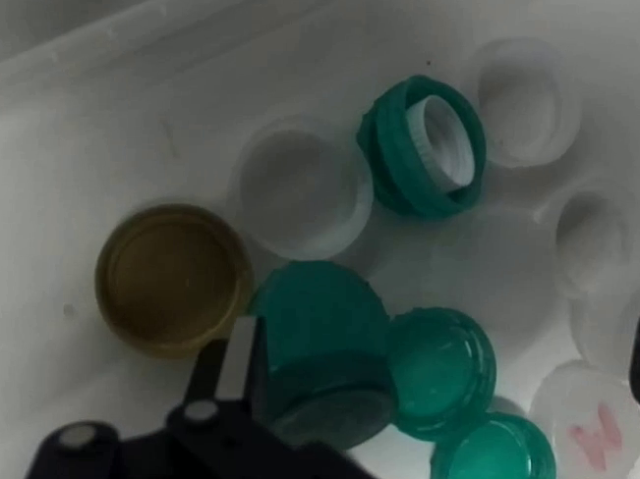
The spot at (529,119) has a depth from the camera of 22.5 cm.
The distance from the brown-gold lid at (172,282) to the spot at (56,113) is 5.3 cm.
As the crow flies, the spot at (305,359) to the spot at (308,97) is 7.9 cm.
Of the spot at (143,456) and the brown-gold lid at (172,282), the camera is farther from the brown-gold lid at (172,282).
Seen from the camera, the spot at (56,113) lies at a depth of 17.6 cm.
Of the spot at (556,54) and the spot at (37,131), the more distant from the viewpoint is the spot at (556,54).
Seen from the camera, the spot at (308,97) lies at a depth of 20.0 cm.
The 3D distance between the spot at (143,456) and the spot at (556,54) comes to 19.0 cm.
